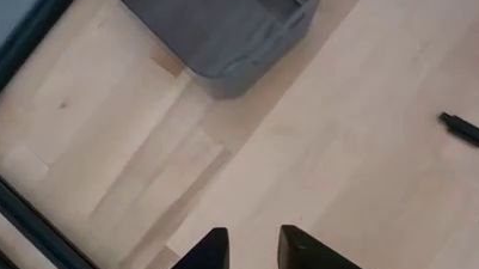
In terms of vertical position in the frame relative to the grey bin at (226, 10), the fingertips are further down.
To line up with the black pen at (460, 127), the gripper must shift right.
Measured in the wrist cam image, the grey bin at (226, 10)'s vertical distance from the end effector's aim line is 8.3 cm up.
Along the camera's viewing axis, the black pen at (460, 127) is 32.6 cm out.
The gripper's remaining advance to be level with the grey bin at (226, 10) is 31.5 cm.
